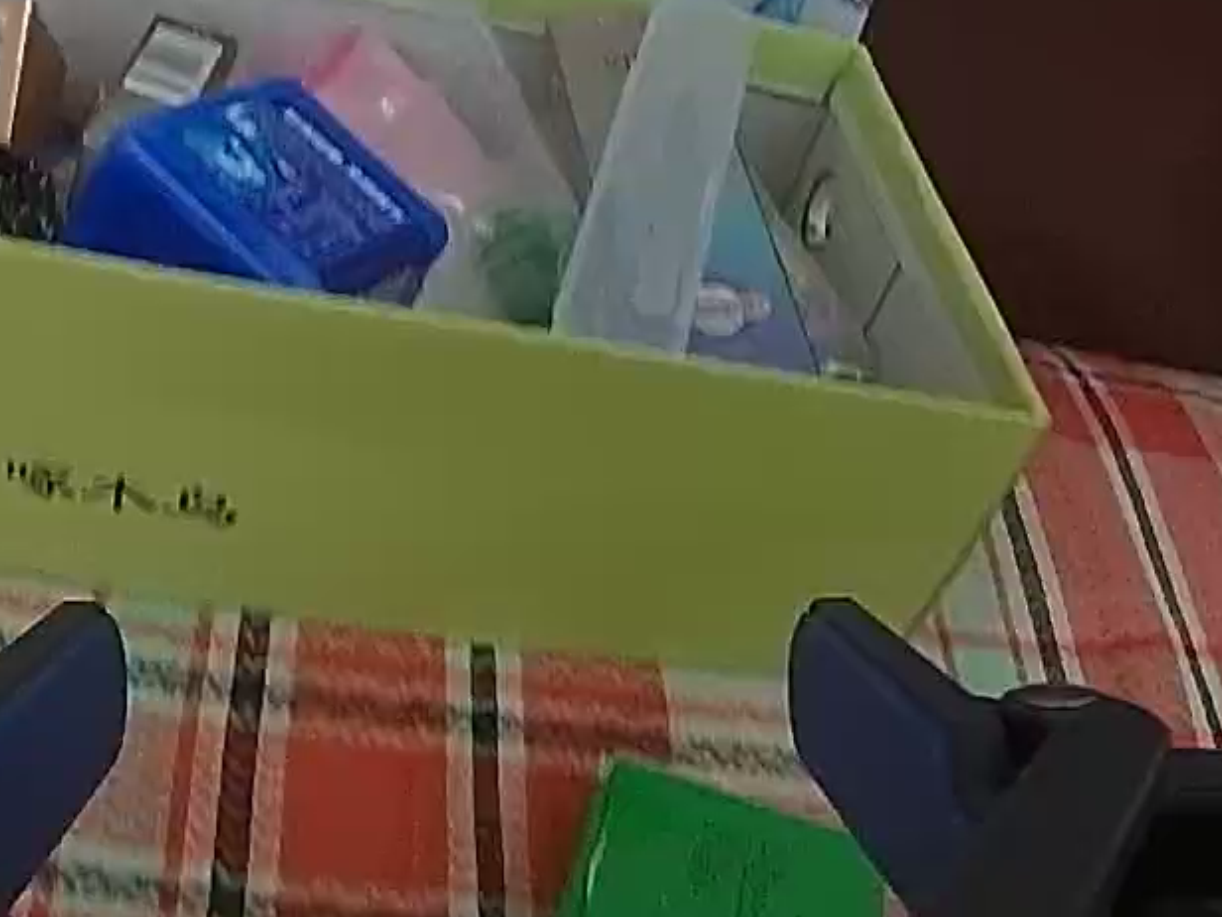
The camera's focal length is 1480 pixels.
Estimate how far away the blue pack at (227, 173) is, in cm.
30.2
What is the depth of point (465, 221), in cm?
37.1
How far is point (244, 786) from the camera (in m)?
0.27
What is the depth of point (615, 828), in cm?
26.5
